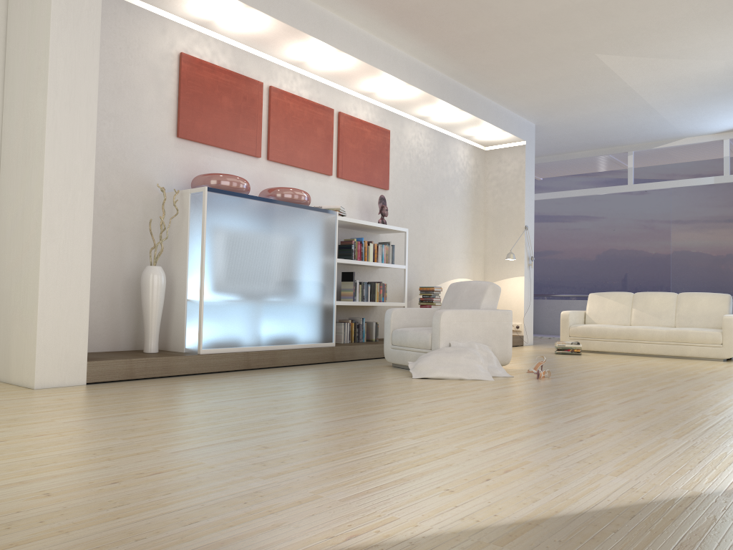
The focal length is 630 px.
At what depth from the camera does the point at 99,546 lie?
1564mm

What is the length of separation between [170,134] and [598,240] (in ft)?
43.3

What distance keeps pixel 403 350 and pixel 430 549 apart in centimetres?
442

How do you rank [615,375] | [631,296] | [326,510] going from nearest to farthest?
[326,510], [615,375], [631,296]

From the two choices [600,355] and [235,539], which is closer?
[235,539]

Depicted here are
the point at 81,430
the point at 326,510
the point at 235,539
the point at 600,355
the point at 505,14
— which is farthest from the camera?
the point at 600,355

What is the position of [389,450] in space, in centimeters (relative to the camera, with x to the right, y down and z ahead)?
(10, 73, 266)

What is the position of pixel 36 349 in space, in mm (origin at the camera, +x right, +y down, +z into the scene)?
(-2176, 489, 4190)

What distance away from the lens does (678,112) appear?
957 centimetres

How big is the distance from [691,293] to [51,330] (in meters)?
7.80

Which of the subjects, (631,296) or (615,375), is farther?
(631,296)

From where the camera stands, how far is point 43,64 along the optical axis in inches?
170

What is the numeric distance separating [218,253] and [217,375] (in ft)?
3.36

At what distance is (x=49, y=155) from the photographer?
14.0 ft

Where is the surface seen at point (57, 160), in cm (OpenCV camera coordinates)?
(-210, -78, 431)

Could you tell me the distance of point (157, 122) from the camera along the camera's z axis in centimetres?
572

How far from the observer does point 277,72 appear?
6869mm

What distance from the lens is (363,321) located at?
7.35 m

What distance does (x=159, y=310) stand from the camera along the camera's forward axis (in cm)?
527

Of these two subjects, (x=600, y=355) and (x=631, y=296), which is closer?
(x=600, y=355)

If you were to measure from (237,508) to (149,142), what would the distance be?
14.8 ft

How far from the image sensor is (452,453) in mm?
2625

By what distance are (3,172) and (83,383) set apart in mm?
1665
